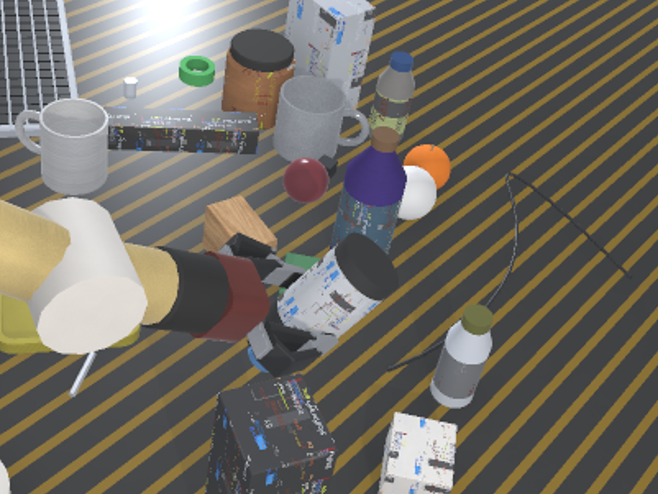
1. Tell me how far it is between the bottle @ (463, 358) and the jar @ (256, 74). Answer in m. Return JSON.
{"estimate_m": 0.49}
2. Is it pixel (197, 447) or the jar @ (256, 74) that's farther from the camera? Return JSON.
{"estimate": "jar @ (256, 74)"}
3. What distance is there between the box @ (182, 130) and pixel (266, 92), in m? Return JSON.
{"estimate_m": 0.12}
4. Pixel (197, 447) is how far from pixel (118, 22), in m? Return JSON.
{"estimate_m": 0.75}
5. How far does the box @ (182, 130) lie from the point of view of this shot, in m? Return JSON.
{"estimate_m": 1.29}
6. In this picture, how far from the camera is the bottle @ (463, 358), in m? Return JSON.
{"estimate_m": 1.02}
7. Which is at less depth: pixel (268, 18) or pixel (207, 227)? Return JSON.
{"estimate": "pixel (207, 227)"}
